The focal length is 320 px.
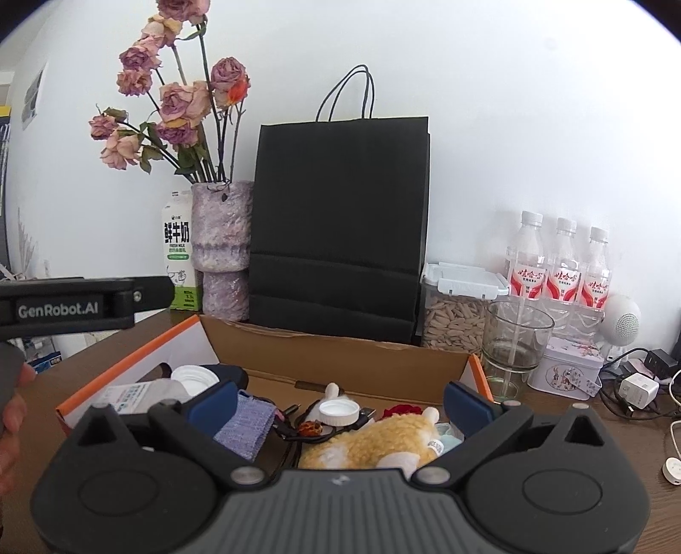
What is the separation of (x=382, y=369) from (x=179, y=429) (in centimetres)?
28.2

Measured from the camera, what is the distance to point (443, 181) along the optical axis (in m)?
0.450

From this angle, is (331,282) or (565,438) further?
(331,282)

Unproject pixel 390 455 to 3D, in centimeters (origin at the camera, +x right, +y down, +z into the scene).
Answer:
(2.8, 8.4, 16.6)

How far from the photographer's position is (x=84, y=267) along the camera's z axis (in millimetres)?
862

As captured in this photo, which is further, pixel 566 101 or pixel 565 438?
pixel 566 101

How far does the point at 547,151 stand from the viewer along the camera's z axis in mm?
373

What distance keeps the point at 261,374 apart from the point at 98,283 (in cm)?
29.3

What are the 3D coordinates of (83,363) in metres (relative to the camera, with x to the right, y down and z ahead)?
(-0.391, 0.083, 0.355)

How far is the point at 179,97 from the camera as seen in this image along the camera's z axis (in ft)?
1.027

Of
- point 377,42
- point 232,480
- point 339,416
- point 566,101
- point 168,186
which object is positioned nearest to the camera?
point 232,480

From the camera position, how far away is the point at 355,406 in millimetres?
232

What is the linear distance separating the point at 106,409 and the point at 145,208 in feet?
2.610

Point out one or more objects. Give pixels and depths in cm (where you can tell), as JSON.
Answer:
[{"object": "white cap", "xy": [339, 411], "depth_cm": 22.3}, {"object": "open cardboard box", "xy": [341, 358], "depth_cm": 34.3}, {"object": "tin", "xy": [566, 371], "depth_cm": 33.5}, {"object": "glass", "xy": [515, 341]}, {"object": "purple cloth", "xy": [249, 424], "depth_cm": 22.3}, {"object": "seed jar", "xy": [453, 315], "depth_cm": 39.4}]

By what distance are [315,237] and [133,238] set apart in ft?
2.012

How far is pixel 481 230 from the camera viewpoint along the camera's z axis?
0.454 metres

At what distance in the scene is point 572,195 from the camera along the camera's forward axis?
14.96 inches

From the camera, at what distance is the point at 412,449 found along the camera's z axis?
0.167m
